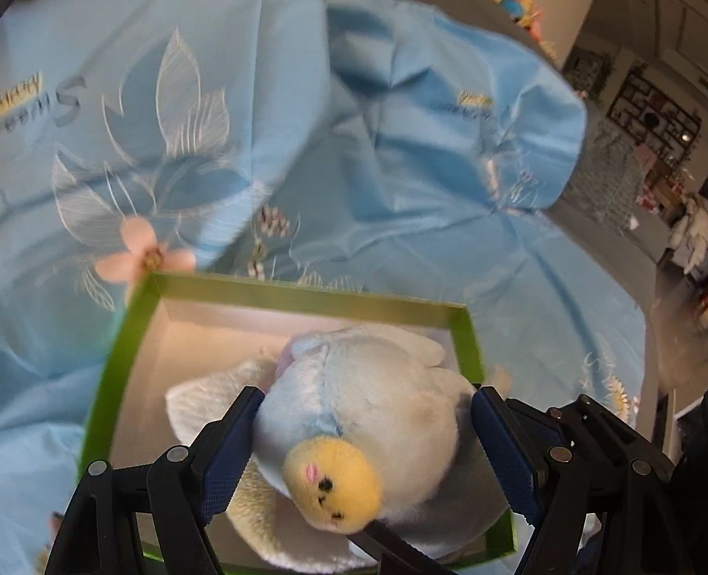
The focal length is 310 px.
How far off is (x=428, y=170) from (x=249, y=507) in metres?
0.42

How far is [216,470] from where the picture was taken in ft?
0.23

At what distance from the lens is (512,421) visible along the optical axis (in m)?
0.08

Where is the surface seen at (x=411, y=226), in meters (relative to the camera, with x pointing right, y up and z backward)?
(0.081, 0.088, -0.437)

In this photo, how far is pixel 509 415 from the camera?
0.09m

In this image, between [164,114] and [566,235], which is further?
[566,235]

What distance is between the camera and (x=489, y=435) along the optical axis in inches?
3.56

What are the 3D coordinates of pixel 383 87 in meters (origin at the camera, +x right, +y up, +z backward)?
(0.031, 0.230, -0.305)

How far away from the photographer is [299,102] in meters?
0.22

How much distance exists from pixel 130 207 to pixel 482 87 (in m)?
0.46

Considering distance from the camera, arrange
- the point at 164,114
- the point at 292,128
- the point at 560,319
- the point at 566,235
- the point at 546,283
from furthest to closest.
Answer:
the point at 566,235
the point at 546,283
the point at 560,319
the point at 292,128
the point at 164,114

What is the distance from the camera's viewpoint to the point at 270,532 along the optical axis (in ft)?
0.36

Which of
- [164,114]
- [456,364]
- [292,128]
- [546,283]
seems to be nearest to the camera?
[164,114]

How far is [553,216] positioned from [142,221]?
0.88m

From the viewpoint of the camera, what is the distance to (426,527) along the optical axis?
0.286 feet

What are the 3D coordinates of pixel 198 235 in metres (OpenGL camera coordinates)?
(-0.125, 0.043, -0.227)

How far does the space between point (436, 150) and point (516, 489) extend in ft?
1.28

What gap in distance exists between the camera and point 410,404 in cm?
8.8

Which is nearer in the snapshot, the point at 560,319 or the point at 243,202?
the point at 243,202

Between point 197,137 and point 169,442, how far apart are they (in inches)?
9.01

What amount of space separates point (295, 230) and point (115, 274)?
0.19 meters

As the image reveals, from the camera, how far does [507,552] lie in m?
0.12

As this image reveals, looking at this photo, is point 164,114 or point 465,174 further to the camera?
point 465,174
